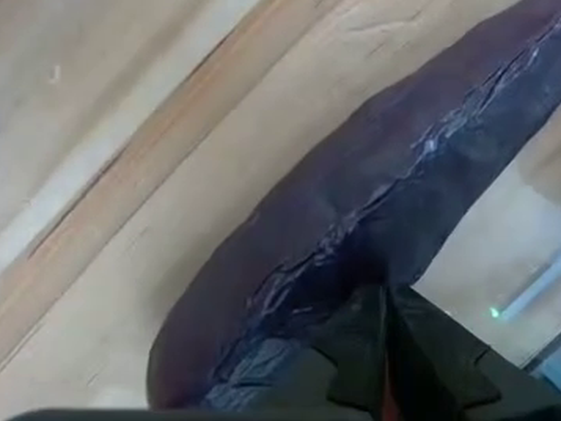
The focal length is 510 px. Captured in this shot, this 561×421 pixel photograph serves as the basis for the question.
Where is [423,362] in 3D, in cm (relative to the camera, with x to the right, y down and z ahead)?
(2.0, 2.2, 7.0)

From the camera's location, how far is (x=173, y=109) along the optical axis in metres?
0.107

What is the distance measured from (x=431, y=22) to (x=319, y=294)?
2.66 inches

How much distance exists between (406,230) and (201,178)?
48 millimetres

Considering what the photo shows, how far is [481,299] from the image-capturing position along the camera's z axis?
7.80 inches

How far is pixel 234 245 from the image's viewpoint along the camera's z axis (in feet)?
0.387

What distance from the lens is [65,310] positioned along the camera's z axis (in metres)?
0.128

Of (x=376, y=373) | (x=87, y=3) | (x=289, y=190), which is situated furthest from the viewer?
(x=289, y=190)

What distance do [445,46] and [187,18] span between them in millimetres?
62

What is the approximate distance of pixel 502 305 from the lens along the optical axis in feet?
0.684

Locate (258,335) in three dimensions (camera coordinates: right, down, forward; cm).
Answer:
(-0.4, 2.6, 10.5)

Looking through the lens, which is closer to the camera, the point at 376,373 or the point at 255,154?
the point at 376,373

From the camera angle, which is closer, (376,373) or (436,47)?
(376,373)

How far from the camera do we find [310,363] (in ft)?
0.226

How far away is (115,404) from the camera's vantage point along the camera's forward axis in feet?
0.510

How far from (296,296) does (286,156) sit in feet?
0.121

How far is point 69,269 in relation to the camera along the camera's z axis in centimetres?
12.2

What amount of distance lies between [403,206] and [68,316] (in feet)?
0.280

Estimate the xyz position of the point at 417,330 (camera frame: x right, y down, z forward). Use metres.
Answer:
(0.022, 0.019, 0.079)

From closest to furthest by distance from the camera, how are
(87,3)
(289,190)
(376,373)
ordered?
(376,373) < (87,3) < (289,190)

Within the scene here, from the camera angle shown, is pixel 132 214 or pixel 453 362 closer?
pixel 453 362

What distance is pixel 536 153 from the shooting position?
157mm

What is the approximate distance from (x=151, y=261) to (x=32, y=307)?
2.8 cm
